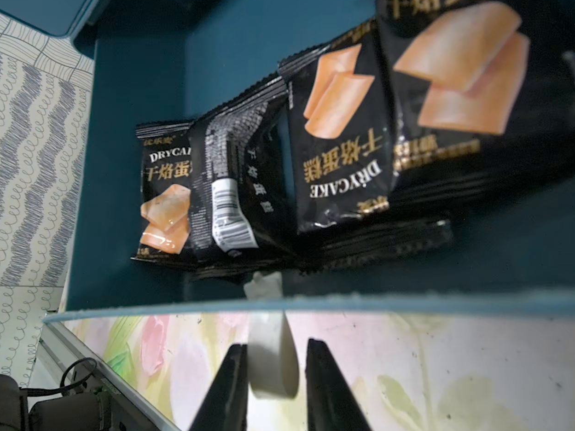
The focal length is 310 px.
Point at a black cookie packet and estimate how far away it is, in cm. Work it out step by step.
Pixel: (338, 114)
Opposite edges: (329, 41), (350, 225)
Apparent span = sqrt((350 - 329)**2 + (225 - 41)**2) = 185 px
True span ~ 6.3 cm
Depth = focal length * true span / apparent span = 310 * 6.3 / 185 = 10.6 cm
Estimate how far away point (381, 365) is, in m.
0.165
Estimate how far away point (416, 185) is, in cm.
8.3
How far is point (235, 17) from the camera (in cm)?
17.2
